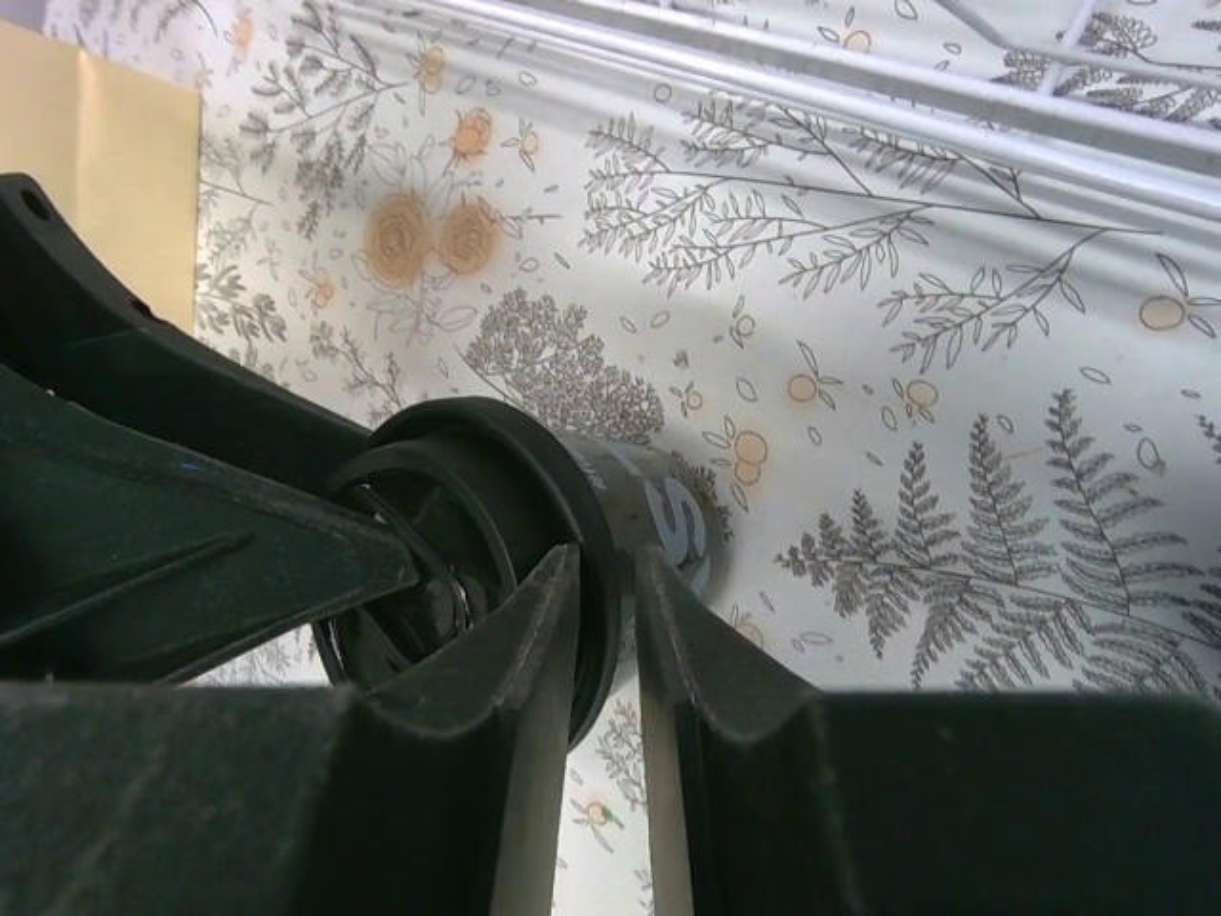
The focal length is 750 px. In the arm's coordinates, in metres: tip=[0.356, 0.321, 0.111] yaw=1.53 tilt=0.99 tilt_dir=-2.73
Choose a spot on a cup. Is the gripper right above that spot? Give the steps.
Cup: at (661, 516)
Where the gripper would land: (614, 560)
Offset right in the picture ≈ -0.013 m, ignoring height (the point only appears right of the landing spot because of the viewpoint)
Offset up in the picture ≈ 0.005 m
Picture right, in the arm's axes = (cos(yaw), sin(yaw)) = (cos(1.53), sin(1.53)) = (0.041, 0.999)
Picture up, in the arm's axes = (-sin(yaw), cos(yaw)) = (-0.999, 0.041)
Move = offset right × picture right + offset up × picture up = -0.013 × (0.041, 0.999) + 0.005 × (-0.999, 0.041) = (-0.006, -0.013) m
Target = tip + move = (0.356, 0.321) + (-0.006, -0.013) = (0.350, 0.308) m
Length of the move = √((-0.006)² + (-0.013)²) = 0.014 m
Lined up (within 0.02 m)? 0.014 < 0.02, so yes
